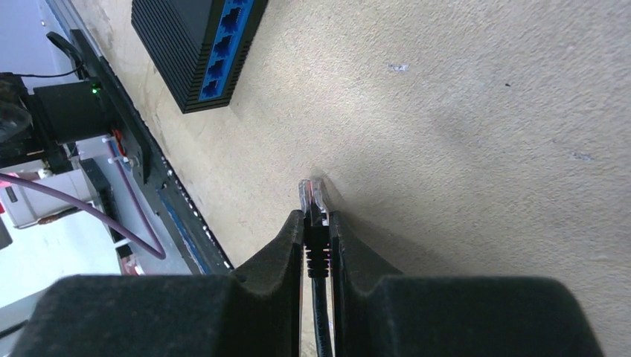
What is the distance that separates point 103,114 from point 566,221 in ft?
1.40

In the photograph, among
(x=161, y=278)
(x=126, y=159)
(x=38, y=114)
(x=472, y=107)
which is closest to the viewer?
(x=161, y=278)

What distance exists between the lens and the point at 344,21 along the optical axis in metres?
0.11

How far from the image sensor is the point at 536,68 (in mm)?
76

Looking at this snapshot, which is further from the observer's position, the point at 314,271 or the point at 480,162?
the point at 314,271

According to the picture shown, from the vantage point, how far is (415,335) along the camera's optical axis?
3.2cm

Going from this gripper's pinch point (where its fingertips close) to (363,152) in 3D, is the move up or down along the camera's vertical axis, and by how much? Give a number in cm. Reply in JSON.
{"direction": "up", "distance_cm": 3.8}

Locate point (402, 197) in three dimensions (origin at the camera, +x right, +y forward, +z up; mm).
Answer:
(30, 120, -5)

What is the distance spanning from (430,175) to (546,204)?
34 millimetres

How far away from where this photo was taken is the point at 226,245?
0.916ft

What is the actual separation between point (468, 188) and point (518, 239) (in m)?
0.02

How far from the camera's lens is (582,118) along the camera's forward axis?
7.3cm

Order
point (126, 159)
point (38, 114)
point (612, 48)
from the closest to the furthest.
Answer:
point (612, 48), point (38, 114), point (126, 159)

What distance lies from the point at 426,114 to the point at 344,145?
0.129 ft

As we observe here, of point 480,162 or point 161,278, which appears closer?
point 161,278

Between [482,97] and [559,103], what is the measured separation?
0.70 inches

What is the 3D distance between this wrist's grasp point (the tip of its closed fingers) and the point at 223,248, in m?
0.17

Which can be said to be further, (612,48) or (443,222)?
(443,222)

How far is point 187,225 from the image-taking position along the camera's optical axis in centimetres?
34.0

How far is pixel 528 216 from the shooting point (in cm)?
8.9

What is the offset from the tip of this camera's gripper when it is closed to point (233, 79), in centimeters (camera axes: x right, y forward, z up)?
(-4.5, 2.2, 8.1)

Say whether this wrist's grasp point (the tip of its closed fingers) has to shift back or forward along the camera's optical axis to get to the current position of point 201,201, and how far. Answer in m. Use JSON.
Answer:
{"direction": "forward", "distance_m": 0.139}

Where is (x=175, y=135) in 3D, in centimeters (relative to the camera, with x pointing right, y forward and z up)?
(-12.7, 27.9, 4.1)

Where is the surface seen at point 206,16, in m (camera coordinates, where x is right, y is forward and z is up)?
(-0.045, 0.127, 0.066)

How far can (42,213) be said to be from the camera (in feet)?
2.19

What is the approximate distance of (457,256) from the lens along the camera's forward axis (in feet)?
0.36
